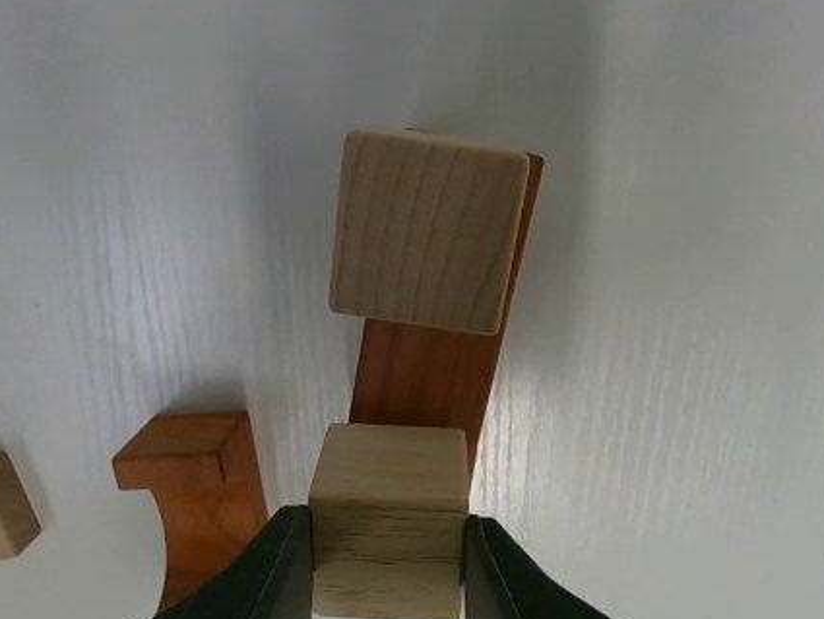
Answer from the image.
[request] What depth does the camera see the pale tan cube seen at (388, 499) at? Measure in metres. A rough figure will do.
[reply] 0.14 metres
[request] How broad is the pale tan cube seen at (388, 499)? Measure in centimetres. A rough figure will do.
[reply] 3 centimetres
